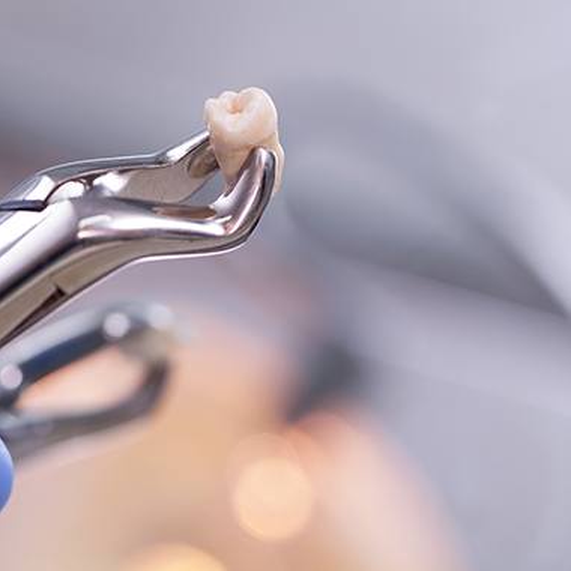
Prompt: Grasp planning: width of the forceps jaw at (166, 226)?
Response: 0.9 cm

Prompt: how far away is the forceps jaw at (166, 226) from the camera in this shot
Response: 30.3 cm

